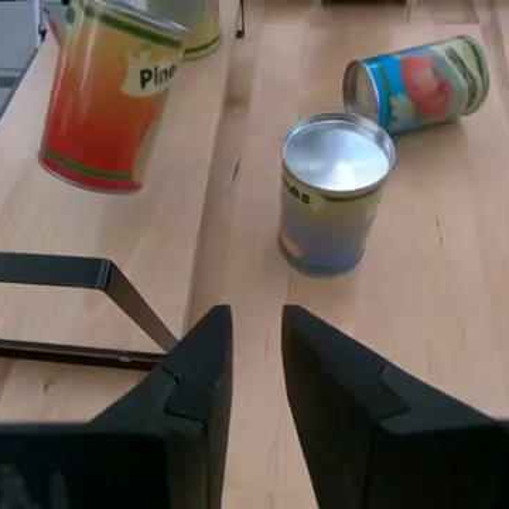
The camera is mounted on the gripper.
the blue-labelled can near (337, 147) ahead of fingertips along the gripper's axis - 0.192 metres.
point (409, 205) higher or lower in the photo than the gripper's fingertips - Higher.
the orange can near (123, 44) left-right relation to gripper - Left.
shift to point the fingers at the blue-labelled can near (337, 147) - 0.062 metres right and 0.018 metres up.
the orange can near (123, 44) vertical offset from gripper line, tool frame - 0.075 metres up.
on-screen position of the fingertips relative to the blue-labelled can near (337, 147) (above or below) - Below.
